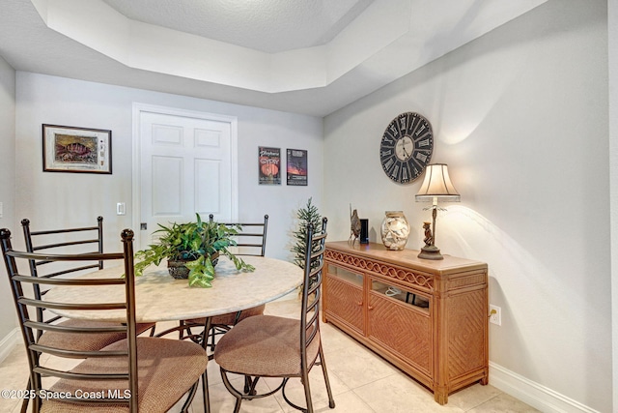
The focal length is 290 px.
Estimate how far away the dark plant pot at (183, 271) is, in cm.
145.6
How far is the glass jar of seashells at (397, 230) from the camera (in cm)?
233.2
